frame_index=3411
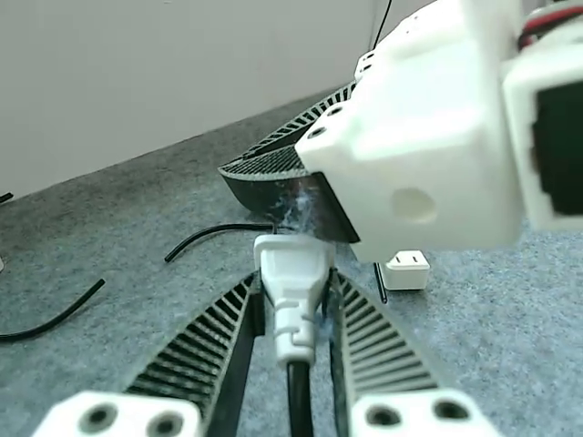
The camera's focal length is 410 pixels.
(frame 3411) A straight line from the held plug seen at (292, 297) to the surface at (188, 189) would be 33.2 centimeters long.
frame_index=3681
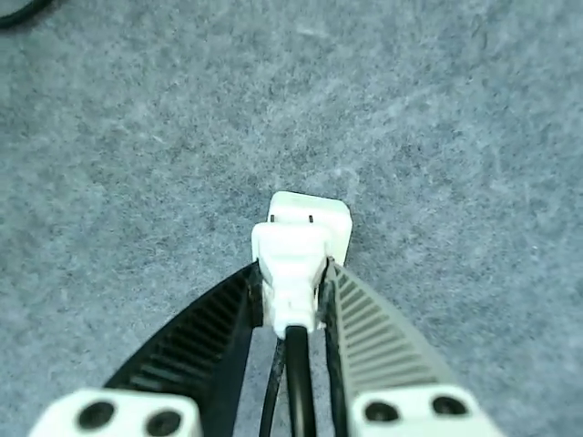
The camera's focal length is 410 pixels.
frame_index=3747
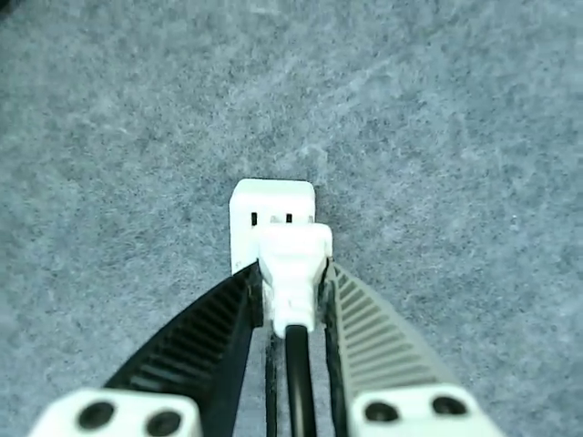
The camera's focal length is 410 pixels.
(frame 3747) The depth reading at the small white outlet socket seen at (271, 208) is 14.2 centimeters.
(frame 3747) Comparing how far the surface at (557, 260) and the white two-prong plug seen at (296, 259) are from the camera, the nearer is the white two-prong plug seen at (296, 259).
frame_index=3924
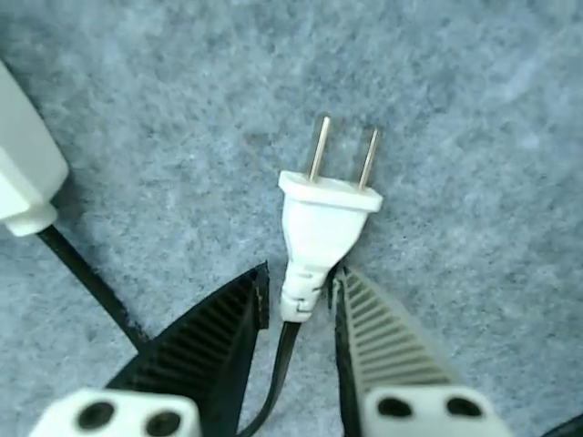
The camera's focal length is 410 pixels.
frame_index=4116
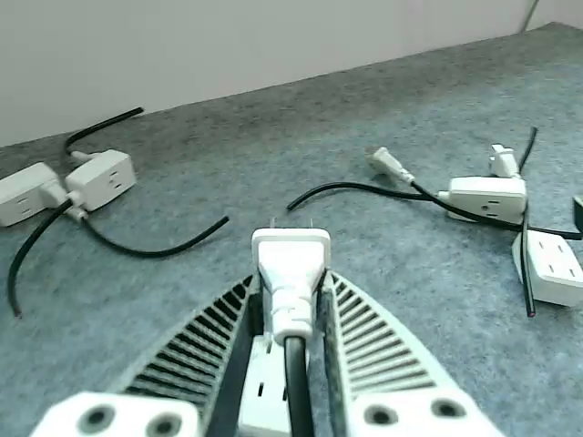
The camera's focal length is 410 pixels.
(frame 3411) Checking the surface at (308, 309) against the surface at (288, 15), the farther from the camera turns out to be the surface at (288, 15).
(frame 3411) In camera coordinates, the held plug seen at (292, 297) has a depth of 11.9 centimeters.
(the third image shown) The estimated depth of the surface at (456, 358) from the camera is 18.3 centimeters.
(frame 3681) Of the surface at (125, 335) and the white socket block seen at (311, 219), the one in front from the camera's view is the white socket block seen at (311, 219).
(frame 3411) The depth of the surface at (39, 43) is 37.7 centimeters.
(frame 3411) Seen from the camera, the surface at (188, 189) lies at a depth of 42.8 centimeters.
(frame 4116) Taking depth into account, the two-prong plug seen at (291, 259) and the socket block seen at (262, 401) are 10.4 centimeters apart.
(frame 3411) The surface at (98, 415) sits 7.3 centimeters from the camera.
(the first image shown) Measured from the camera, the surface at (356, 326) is 10.0 centimeters away.
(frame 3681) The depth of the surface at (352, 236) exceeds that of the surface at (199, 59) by 2.2 centimeters.
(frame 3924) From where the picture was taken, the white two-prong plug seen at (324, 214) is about 10.1 centimeters away.
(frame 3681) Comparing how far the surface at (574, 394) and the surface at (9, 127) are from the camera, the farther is the surface at (574, 394).
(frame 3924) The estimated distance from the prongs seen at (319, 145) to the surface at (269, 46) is 2.5 centimeters.
